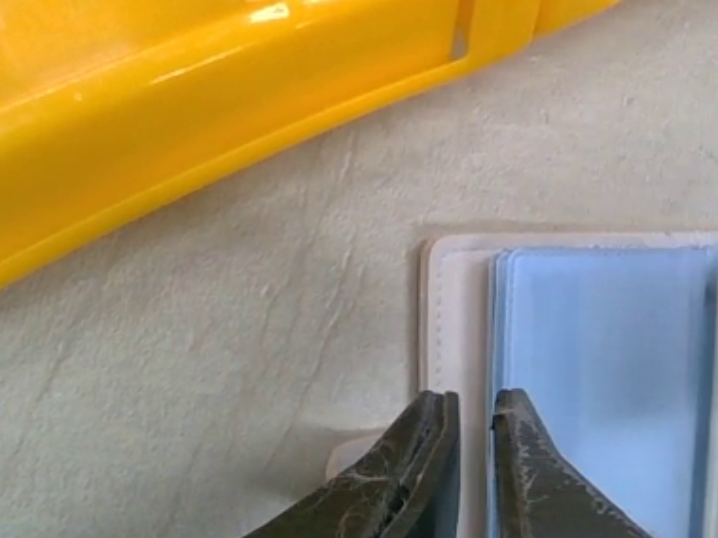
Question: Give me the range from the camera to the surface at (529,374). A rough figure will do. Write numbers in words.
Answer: Nineteen centimetres

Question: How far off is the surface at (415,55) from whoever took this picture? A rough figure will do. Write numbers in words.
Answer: Fourteen centimetres

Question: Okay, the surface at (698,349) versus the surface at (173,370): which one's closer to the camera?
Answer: The surface at (173,370)

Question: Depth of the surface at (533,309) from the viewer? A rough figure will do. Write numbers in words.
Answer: Nineteen centimetres

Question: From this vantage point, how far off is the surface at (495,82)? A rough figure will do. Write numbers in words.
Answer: Eighteen centimetres

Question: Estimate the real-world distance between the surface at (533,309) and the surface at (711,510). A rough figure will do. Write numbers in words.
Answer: Eight centimetres

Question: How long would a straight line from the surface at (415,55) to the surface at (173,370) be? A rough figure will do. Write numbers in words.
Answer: Seven centimetres

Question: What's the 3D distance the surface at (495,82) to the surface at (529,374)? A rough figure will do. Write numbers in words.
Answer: Seven centimetres

